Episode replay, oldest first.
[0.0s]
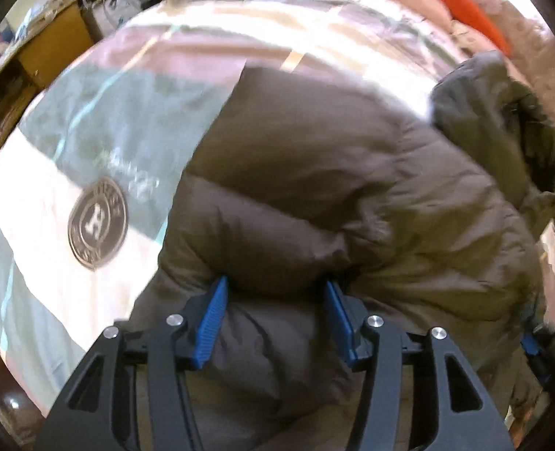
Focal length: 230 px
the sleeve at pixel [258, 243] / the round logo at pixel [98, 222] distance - 15.0 centimeters.
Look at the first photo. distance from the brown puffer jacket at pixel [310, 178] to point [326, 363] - 9.0 centimeters.
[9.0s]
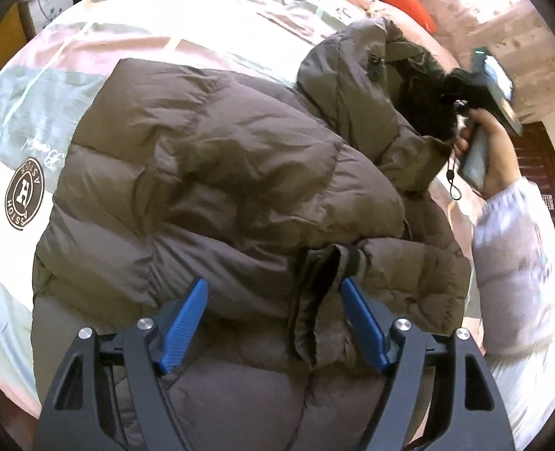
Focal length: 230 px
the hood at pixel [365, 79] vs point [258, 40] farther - Point [258, 40].
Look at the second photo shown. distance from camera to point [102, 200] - 14.5 centimeters.
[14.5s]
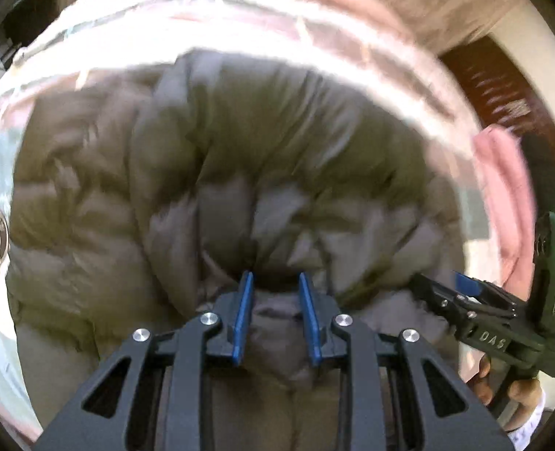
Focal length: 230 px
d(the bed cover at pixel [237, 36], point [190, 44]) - 10.2 centimeters.
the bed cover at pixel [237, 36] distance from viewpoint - 30.8 centimeters.
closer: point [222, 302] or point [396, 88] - Point [222, 302].
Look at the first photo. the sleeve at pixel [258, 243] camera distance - 10.1 centimeters.
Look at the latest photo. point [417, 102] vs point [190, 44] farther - Point [417, 102].
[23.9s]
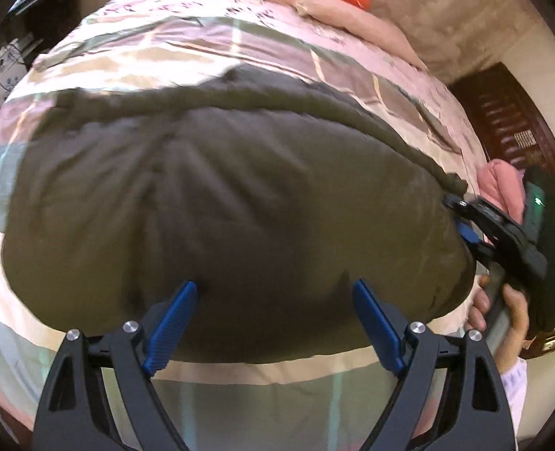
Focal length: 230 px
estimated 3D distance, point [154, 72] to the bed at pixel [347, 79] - 43.6 centimeters.
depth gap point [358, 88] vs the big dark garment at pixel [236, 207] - 33.3 centimeters.
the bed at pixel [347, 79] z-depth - 45.5 centimeters.
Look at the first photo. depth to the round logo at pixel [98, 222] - 14.6 centimeters.
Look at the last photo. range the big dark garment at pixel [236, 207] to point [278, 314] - 6.8 centimeters.
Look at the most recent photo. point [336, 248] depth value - 13.2 centimeters.
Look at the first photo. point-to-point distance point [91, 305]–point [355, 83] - 32.7 centimeters.
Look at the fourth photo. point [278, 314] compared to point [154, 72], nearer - Point [278, 314].
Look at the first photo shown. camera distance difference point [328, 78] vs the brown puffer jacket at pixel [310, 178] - 8.9 centimeters.
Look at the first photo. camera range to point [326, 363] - 9.4 centimeters.
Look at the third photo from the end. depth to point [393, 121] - 23.8 centimeters.
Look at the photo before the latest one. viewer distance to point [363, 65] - 42.5 centimeters.
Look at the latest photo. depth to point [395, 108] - 49.0 centimeters.
